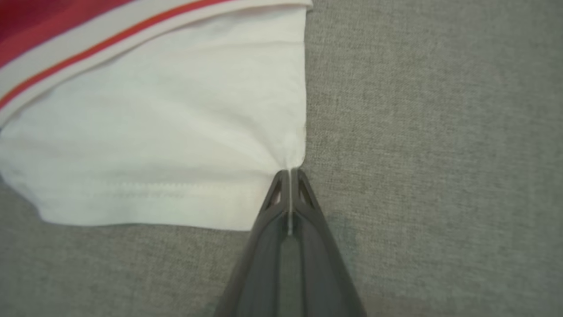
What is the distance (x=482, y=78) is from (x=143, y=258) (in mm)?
177

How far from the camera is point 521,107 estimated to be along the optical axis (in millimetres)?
98

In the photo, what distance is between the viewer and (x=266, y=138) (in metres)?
0.10

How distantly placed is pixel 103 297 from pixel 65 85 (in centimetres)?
10.1

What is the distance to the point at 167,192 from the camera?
96 mm

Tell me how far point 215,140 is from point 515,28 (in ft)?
0.55

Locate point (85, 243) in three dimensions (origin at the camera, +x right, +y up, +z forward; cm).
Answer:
(-8.9, -3.9, 9.6)

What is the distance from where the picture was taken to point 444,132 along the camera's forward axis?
3.81 inches

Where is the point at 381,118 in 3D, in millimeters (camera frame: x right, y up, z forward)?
(45, 18, 99)

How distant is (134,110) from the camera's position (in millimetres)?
98

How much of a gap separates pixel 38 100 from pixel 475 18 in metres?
0.23

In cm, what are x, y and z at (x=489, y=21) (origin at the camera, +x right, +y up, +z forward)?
(11.1, 7.3, 11.0)

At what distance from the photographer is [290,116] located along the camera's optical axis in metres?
0.10

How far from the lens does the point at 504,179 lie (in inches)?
3.61

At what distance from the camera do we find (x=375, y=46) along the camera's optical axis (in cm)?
10.8

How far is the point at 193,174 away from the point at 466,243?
118mm

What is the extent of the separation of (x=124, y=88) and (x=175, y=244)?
0.07 metres

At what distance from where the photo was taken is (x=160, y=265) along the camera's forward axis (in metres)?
0.09
